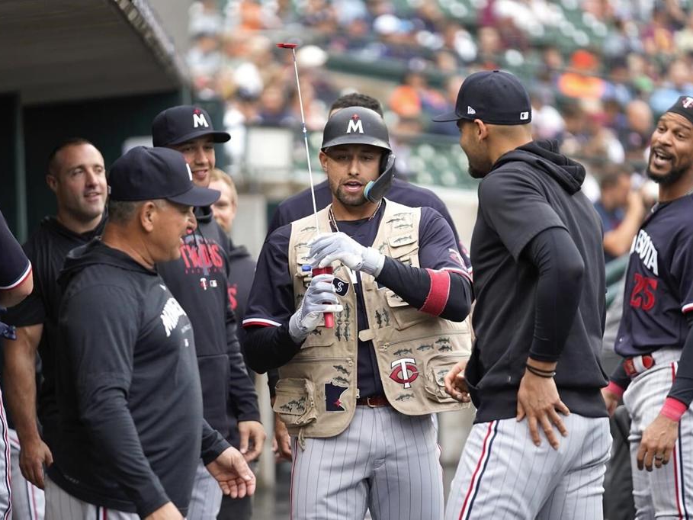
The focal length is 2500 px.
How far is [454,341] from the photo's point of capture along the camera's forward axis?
940cm

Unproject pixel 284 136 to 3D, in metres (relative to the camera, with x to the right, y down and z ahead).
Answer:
(-0.67, -1.34, 27.19)

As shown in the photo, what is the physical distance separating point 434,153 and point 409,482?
19.6 metres

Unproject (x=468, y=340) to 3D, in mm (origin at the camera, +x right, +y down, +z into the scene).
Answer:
(468, 308, 9599)

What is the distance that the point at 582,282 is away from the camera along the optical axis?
7.77 meters

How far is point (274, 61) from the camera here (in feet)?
111

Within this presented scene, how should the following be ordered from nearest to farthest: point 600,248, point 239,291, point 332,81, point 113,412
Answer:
1. point 113,412
2. point 600,248
3. point 239,291
4. point 332,81

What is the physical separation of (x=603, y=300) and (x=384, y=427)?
3.36 ft

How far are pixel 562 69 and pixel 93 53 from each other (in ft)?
85.3

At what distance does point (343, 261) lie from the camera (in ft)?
28.2

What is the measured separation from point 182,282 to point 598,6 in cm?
3567

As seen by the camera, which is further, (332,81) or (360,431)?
(332,81)

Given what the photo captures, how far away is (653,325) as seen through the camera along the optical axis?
1020 centimetres

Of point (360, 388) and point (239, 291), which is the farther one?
point (239, 291)

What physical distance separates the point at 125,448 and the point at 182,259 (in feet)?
9.63

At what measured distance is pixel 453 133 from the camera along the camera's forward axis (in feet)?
106

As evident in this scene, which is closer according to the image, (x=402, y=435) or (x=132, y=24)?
(x=402, y=435)

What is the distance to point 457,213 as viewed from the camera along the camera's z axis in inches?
1003

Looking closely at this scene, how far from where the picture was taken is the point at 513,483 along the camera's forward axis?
8.01 m

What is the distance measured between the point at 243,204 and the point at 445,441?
11.4ft

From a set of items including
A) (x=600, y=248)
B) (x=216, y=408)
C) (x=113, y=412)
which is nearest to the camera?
(x=113, y=412)

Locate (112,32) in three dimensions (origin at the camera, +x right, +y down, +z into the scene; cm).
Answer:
(-109, -106, 1166)

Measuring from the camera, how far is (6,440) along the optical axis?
364 inches
